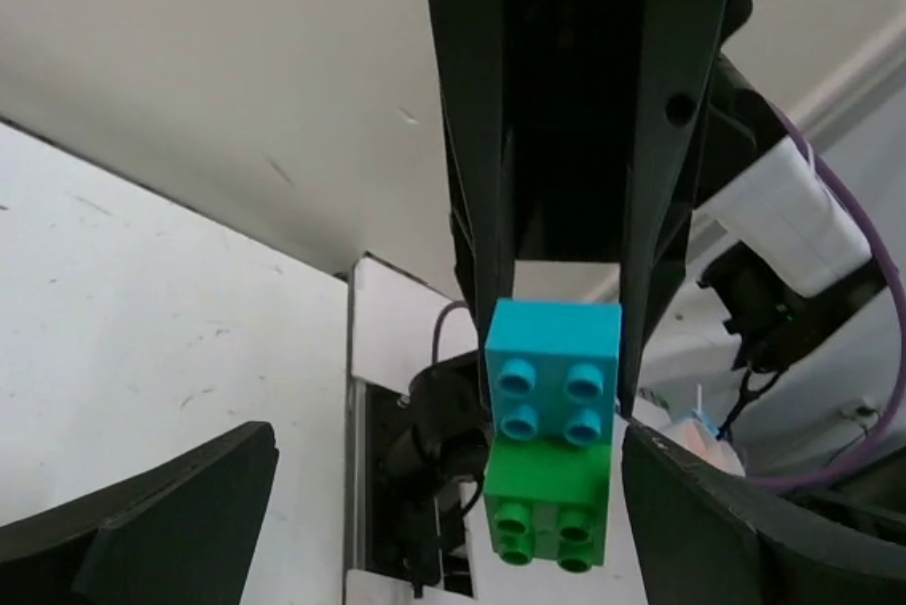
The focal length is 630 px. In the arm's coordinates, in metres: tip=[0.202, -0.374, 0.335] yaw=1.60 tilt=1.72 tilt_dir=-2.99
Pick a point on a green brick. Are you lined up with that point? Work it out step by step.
Green brick: at (543, 505)
Going straight down, the gripper lands: below the picture
Gap right in the picture ≈ 0.031 m
Gap up in the picture ≈ -0.006 m, after correcting for the viewing angle (in raw pixels, the point is above the landing spot)
Picture right, in the arm's axes = (cos(yaw), sin(yaw)) = (cos(1.60), sin(1.60)) = (-0.029, 1.000)
Picture up, in the arm's axes = (-sin(yaw), cos(yaw)) = (-1.000, -0.029)
Move = gap right * picture right + gap up * picture up = 0.031 * (-0.029, 1.000) + (-0.006) * (-1.000, -0.029) = (0.005, 0.031) m
Target = tip + move = (0.202, -0.374) + (0.005, 0.031) = (0.207, -0.343) m
Length of the move = sqrt(0.005^2 + 0.031^2) = 0.031 m
Lined up (within 0.02 m)? 0.031 >= 0.02, so no
